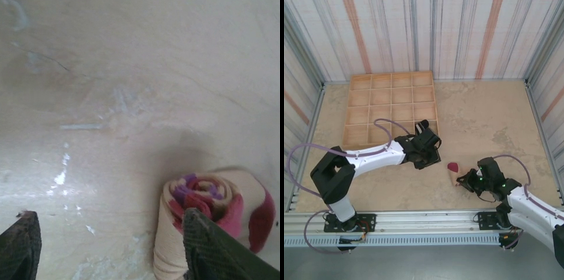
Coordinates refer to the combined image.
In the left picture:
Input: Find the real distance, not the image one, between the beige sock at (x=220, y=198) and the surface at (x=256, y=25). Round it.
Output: 13 cm
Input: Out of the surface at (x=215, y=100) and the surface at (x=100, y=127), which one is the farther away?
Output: the surface at (x=215, y=100)
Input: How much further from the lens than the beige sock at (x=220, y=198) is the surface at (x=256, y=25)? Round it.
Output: 3 cm
